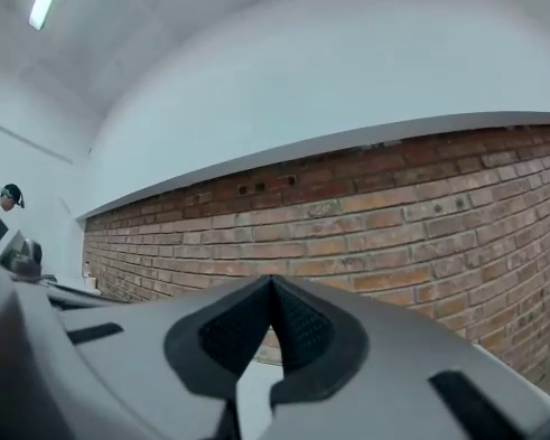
Q1. Give an estimate of the distance between the spot at pixel column 113, row 203 and the spot at pixel column 381, row 259. Measure in cm. No need to be exact.
A1. 145 centimetres

Q2. what is distance of the spot at pixel column 199, row 279 to the camera
Measure in cm. No need to be exact.
A2. 66 centimetres

Q3. I want the one farther from the camera, the spot at pixel column 113, row 203 or the spot at pixel column 381, row 259.
A3. The spot at pixel column 113, row 203

Q4. What's the range from the camera to the spot at pixel column 140, row 96 in cm? No need to be exact.
A4. 105 centimetres

Q5. distance camera the spot at pixel column 402, row 58
Measure in cm. No need to be exact.
A5. 34 centimetres

Q6. Quick one: depth of the spot at pixel column 326, row 65 in cm? No need to be exact.
A6. 44 centimetres

Q7. What's the distance to the spot at pixel column 136, row 230 from the camera position in cm? No need to be exact.
A7. 91 centimetres

Q8. What is the direct line distance between the spot at pixel column 199, row 279 and the spot at pixel column 136, row 230 in cm? No need to be exact.
A8. 64 centimetres

